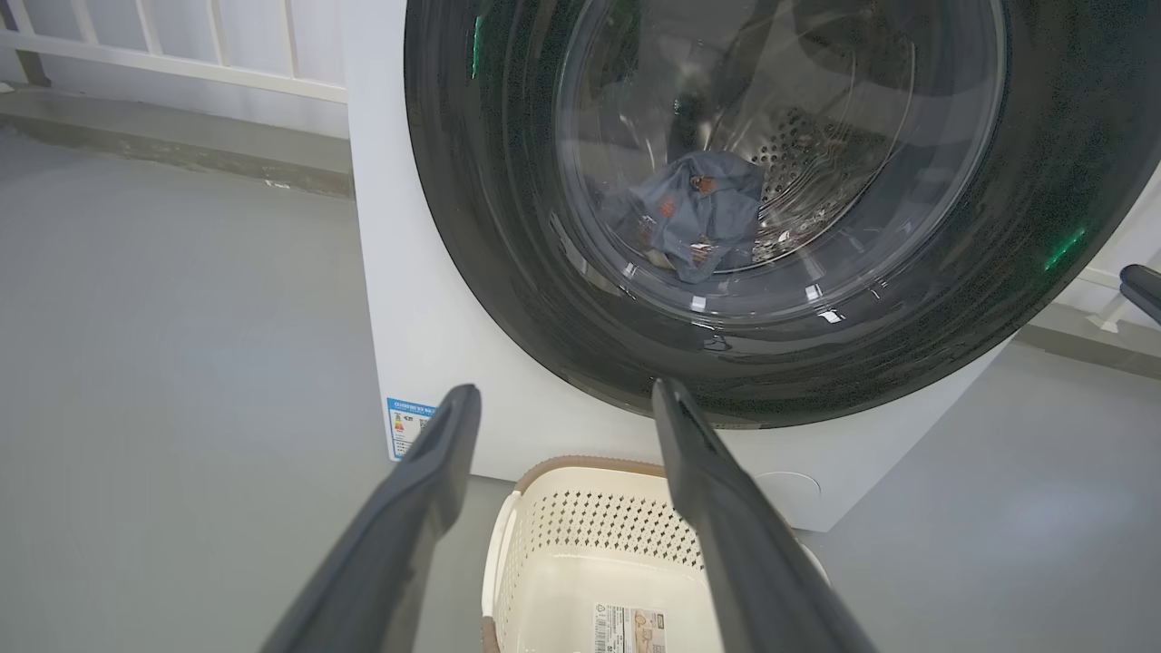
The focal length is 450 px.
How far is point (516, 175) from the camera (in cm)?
31.7
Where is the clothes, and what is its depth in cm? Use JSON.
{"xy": [698, 213], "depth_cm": 43.4}
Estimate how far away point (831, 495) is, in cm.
51.5
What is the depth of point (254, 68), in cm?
94.0
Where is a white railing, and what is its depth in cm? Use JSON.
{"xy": [188, 67], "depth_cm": 94.1}
